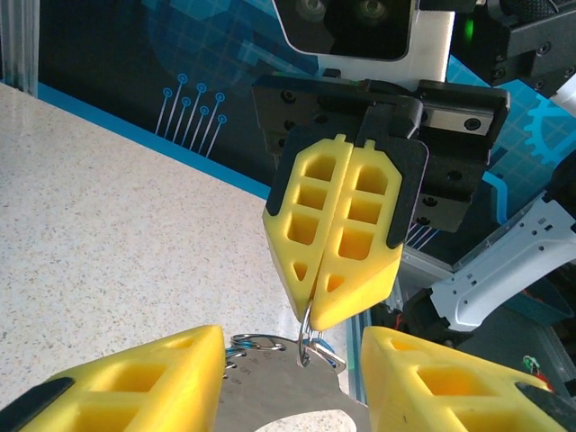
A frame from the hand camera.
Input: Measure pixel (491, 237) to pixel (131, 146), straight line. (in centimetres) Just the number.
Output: 78.8
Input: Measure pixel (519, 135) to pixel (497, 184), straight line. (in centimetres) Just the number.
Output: 11.0
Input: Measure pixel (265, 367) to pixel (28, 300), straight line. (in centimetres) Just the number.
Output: 38.4
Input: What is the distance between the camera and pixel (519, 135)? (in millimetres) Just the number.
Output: 652
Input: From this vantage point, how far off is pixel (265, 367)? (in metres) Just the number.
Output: 0.130
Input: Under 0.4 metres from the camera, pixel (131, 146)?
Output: no
